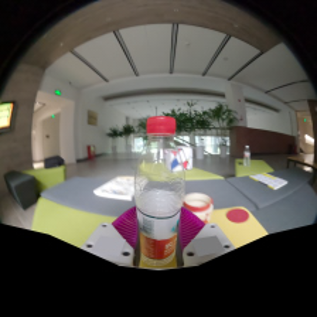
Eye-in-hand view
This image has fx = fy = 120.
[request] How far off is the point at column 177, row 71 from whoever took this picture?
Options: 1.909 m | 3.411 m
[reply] 3.411 m
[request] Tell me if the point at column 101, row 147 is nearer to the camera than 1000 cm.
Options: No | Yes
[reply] Yes
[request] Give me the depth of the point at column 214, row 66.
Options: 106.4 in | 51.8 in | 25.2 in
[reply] 106.4 in
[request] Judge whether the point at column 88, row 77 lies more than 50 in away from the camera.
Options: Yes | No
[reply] Yes
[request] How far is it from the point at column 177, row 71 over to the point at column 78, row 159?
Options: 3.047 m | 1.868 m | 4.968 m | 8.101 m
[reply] 4.968 m
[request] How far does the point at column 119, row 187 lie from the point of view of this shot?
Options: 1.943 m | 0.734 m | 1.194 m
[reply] 0.734 m
